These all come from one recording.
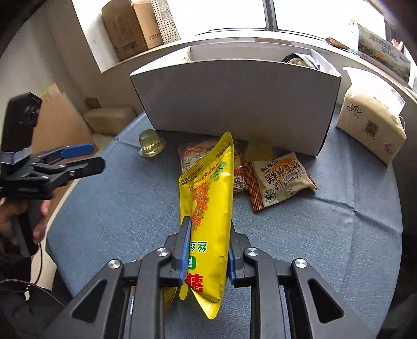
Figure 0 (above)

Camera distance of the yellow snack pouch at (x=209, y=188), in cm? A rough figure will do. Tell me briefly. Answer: 10 centimeters, roughly.
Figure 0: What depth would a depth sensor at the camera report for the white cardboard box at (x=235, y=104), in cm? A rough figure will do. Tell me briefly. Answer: It's roughly 18 centimeters from the lens.
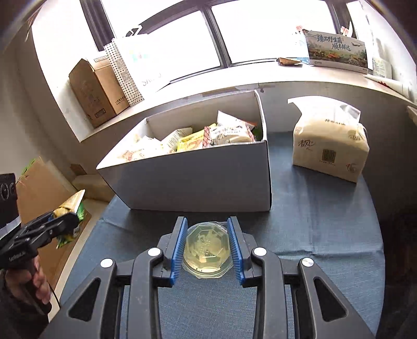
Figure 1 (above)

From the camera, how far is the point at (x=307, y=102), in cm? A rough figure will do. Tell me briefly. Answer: Looks like 20 centimeters.
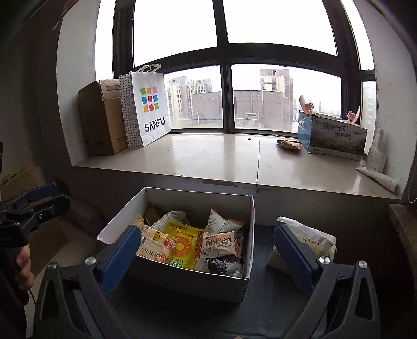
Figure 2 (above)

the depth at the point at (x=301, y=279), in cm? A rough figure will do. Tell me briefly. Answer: The point at (x=301, y=279) sits about 6 centimeters away.
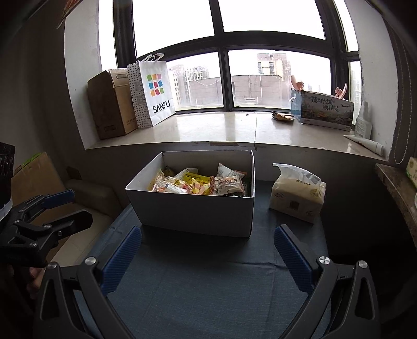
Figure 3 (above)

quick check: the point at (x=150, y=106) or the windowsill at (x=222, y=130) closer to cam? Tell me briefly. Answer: The windowsill at (x=222, y=130), it seems.
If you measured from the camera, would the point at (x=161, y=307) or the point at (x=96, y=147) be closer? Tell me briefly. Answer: The point at (x=161, y=307) is closer.
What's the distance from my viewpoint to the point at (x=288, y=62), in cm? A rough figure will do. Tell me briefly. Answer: Depth: 67 centimeters.
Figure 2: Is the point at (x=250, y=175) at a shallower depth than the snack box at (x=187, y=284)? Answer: No.
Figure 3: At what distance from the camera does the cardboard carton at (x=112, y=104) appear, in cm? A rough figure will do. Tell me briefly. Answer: That's 68 centimeters.
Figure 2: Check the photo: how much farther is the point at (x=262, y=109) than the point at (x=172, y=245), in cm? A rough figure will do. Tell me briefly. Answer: 50 centimeters, approximately.
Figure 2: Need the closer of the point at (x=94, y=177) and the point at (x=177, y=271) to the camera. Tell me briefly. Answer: Should be the point at (x=177, y=271).
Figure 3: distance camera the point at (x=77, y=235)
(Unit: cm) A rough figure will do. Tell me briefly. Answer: The camera is 67 centimeters from the point at (x=77, y=235).
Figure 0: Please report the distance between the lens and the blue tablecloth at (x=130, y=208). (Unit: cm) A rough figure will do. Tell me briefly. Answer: Roughly 20 centimeters from the viewpoint.
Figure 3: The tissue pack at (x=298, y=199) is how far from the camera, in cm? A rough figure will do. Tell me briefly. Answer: It's 33 centimeters away.
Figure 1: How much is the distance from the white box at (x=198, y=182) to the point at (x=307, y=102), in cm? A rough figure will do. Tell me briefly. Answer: Best guess: 22 centimeters.
